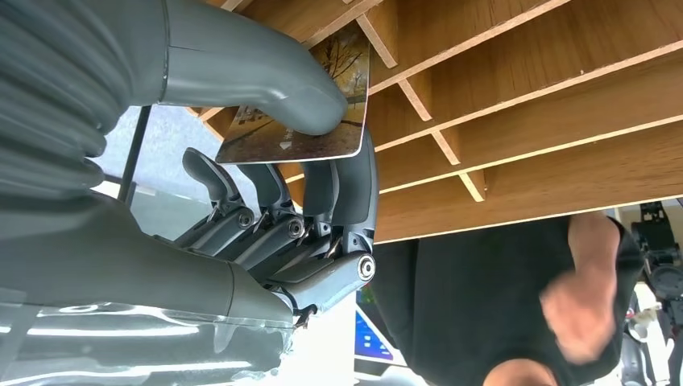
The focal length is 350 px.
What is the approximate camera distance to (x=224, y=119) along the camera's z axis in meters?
0.160

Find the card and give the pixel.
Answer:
[283,145]
